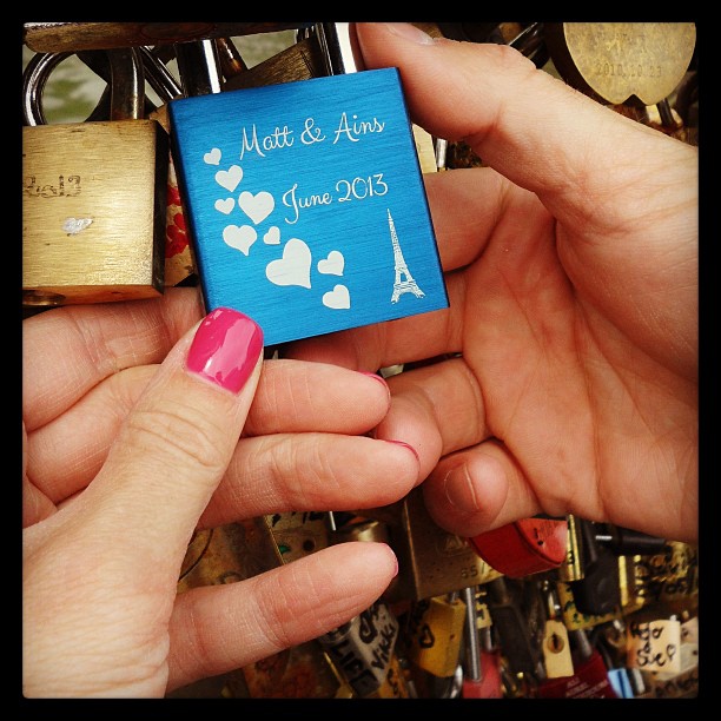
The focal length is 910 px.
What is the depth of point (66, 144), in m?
0.199
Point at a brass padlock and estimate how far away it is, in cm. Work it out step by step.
Pixel: (93, 196)
Endpoints: (88, 302), (107, 52)
Span in the image = √((107 - 88)² + (302 - 52)²) = 251 px
Actual span ≈ 5.4 cm
Depth = focal length · actual span / span in the image = 910 · 5.4 / 251 = 19.6 cm
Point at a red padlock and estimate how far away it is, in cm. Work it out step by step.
Pixel: (523, 546)
Endpoints: (476, 551), (567, 540)
Span in the image = √((567 - 476)² + (551 - 540)²) = 92 px
Actual span ≈ 2.6 cm
Depth = focal length · actual span / span in the image = 910 · 2.6 / 92 = 25.7 cm
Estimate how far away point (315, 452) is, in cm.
19.7
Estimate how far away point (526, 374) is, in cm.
24.3
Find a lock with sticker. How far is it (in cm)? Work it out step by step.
Pixel: (309, 198)
Endpoints: (262, 87), (361, 325)
Span in the image = √((361 - 262)² + (325 - 87)²) = 258 px
Actual span ≈ 5.6 cm
Depth = focal length · actual span / span in the image = 910 · 5.6 / 258 = 19.8 cm
